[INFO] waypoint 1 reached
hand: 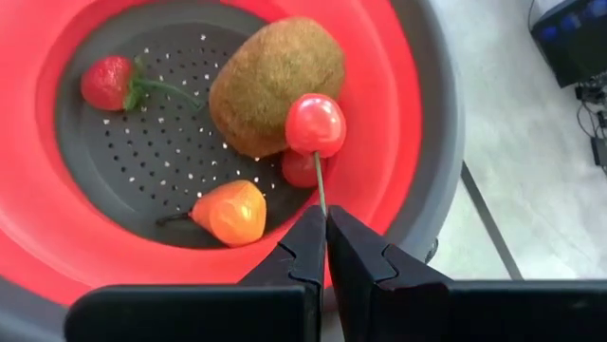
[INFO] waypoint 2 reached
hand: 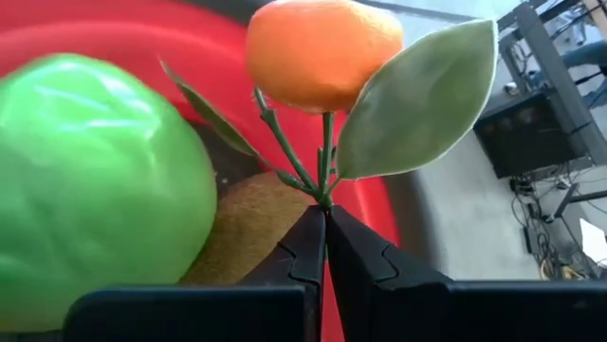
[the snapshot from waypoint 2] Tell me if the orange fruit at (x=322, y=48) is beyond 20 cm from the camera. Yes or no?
No.
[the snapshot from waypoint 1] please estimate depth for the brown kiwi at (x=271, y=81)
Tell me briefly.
About 13.0 cm from the camera.
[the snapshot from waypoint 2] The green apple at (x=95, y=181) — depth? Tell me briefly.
Depth: 7.6 cm.
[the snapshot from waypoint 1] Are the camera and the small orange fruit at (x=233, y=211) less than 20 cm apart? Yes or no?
Yes.
